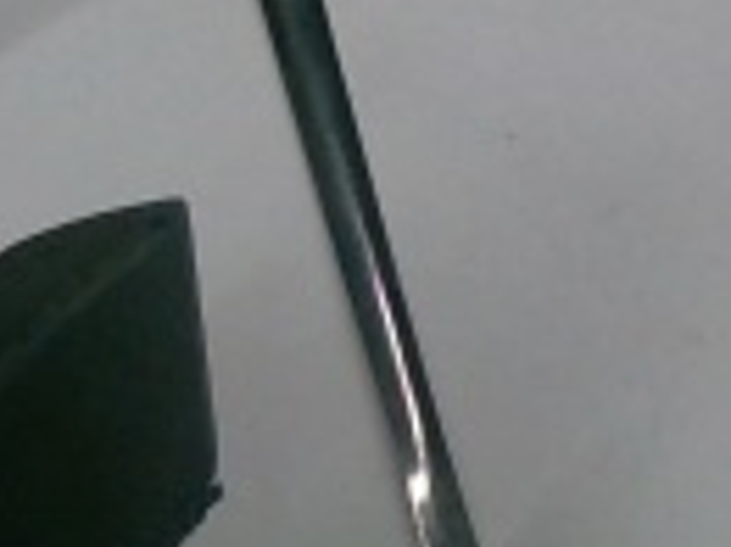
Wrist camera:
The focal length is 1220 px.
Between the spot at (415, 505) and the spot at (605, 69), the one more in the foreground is the spot at (415, 505).
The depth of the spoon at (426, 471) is 14.2 centimetres.
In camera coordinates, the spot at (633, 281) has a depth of 15.4 centimetres.
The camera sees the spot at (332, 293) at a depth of 15.7 centimetres.
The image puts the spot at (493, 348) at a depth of 15.1 centimetres.
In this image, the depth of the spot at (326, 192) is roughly 16.6 centimetres.
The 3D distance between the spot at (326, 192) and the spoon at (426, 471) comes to 4.3 centimetres.
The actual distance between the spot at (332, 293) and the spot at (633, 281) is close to 3.8 centimetres.
